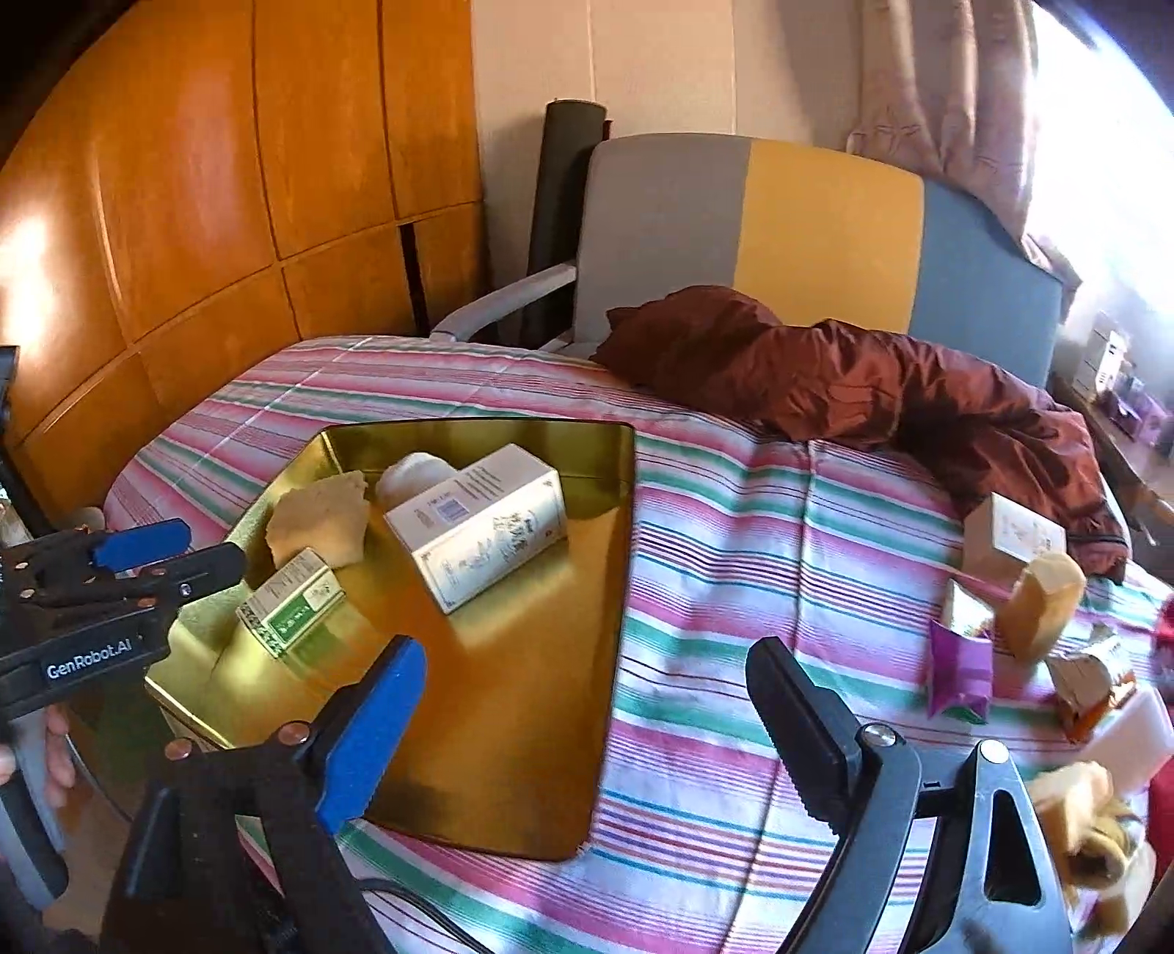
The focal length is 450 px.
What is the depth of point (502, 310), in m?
0.803
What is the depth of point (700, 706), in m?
0.215
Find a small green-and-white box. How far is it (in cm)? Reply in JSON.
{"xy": [293, 610], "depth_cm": 23.9}
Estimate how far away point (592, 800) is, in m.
0.137
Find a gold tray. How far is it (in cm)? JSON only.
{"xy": [499, 698], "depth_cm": 22.2}
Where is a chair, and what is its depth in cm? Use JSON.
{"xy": [807, 221], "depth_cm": 67.6}
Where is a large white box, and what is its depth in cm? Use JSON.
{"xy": [477, 529], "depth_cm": 24.3}
